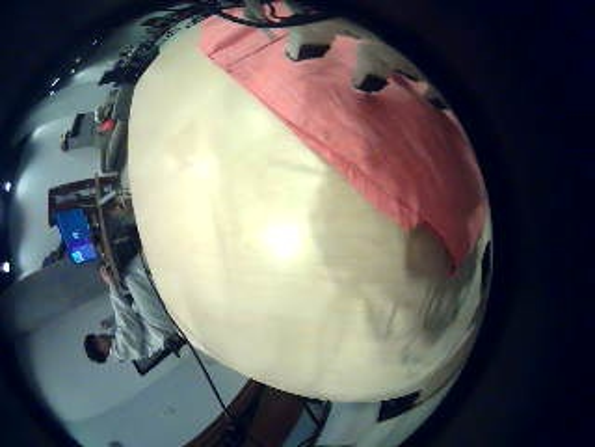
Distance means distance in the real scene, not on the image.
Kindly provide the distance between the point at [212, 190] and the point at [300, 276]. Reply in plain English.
The Euclidean distance from the point at [212, 190] to the point at [300, 276] measures 9.6 centimetres.
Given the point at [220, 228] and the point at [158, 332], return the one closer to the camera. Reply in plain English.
Looking at the point at [220, 228] and the point at [158, 332], the camera sits closer to the point at [220, 228].
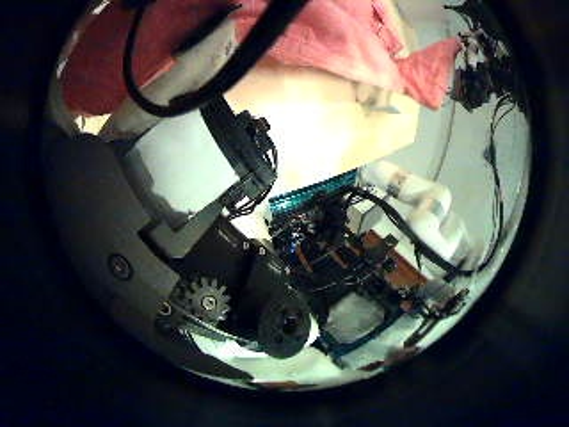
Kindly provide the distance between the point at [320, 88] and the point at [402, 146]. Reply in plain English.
The Euclidean distance from the point at [320, 88] to the point at [402, 146] measures 51.8 centimetres.
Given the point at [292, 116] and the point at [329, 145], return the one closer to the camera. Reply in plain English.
Looking at the point at [292, 116] and the point at [329, 145], the camera sits closer to the point at [292, 116].
